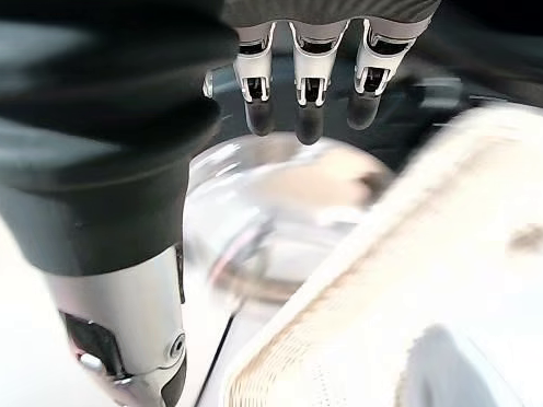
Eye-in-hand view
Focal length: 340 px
Operator: Which is the closer of the two, the point at <245, 388> or the point at <156, 394>?
Robot: point at <156, 394>
Operator: What depth does the camera see the point at <380, 64> at in centimeters? Just the number.
Robot: 15.2
Operator: I need the actual distance from the point at <147, 59> to the point at <380, 64>, not the on-screen one. Answer in centimeters. Just the number.
Robot: 12.5
